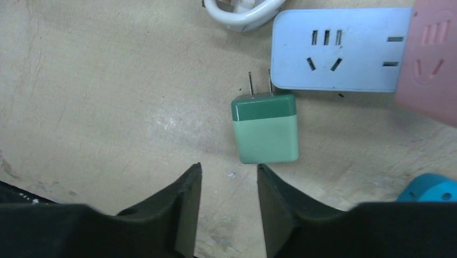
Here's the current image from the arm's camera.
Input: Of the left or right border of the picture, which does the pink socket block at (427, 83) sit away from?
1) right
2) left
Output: 2) left
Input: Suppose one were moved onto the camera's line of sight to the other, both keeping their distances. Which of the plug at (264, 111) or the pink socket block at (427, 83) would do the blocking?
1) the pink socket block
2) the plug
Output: 1) the pink socket block
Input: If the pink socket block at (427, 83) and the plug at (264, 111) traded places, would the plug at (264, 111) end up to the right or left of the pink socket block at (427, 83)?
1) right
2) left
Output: 1) right
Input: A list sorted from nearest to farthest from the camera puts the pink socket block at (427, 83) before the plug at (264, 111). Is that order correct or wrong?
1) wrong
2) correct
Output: 2) correct
